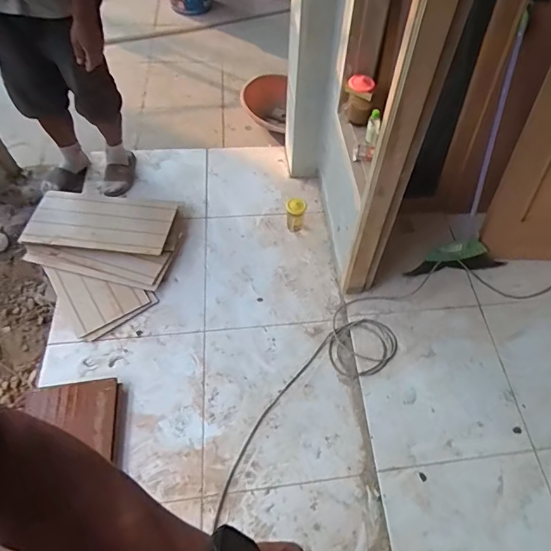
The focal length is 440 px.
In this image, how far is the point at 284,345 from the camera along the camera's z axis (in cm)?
152.0

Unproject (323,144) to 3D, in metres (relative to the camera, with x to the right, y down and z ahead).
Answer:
(0.201, -0.540, 1.784)

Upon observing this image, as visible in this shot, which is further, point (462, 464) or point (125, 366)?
point (125, 366)

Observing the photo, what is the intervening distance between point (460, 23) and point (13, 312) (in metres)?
1.64

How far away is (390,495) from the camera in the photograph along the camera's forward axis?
1.27 m

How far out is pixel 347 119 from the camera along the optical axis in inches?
54.17

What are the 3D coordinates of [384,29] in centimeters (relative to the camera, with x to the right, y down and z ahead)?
(31.3, -70.7, 121.0)

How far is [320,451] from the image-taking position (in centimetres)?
133.1

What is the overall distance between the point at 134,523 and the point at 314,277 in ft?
4.31

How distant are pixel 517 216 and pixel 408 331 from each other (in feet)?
1.91

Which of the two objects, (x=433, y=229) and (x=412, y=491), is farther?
(x=433, y=229)

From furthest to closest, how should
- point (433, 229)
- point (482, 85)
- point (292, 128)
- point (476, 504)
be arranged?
point (292, 128), point (433, 229), point (482, 85), point (476, 504)

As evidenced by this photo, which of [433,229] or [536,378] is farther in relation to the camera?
[433,229]

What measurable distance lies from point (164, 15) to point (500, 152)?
1979 mm

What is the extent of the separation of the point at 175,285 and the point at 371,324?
27.60 inches

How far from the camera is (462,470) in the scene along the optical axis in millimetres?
1292

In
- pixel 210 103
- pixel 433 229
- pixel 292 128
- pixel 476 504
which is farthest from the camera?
pixel 210 103

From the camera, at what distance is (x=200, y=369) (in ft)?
4.77

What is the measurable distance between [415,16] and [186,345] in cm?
114.2

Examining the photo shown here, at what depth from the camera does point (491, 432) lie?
1334 millimetres

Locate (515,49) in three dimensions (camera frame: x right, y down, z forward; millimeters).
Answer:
(720, -680, 1234)

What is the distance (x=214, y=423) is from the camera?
137.7cm

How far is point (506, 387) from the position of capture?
1403 mm
